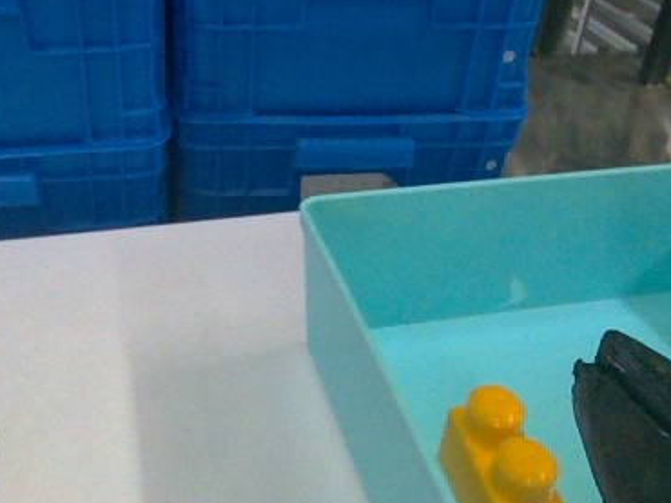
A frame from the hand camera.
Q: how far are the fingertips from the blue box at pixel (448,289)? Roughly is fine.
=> 39cm
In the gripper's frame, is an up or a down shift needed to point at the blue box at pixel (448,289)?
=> down
